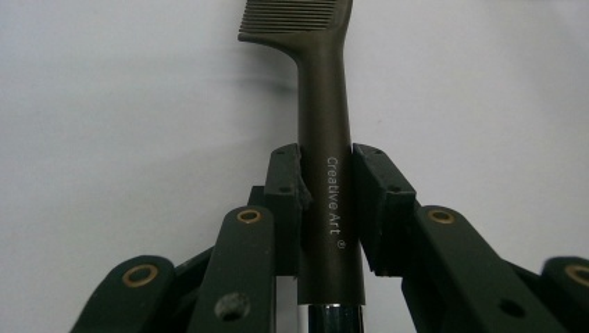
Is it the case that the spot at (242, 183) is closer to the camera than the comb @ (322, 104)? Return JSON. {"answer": false}
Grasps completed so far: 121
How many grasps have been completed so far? 121 grasps
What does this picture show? A black robotic gripper holds a dark comb by its handle, which is printed with the words "Creative Art", against a plain pale grey surface.
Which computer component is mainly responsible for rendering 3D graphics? The GPU (graphics processing unit)
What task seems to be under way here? The gripper seems to be grasping a comb by its handle.
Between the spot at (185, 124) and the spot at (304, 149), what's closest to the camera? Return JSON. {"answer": "spot at (304, 149)"}
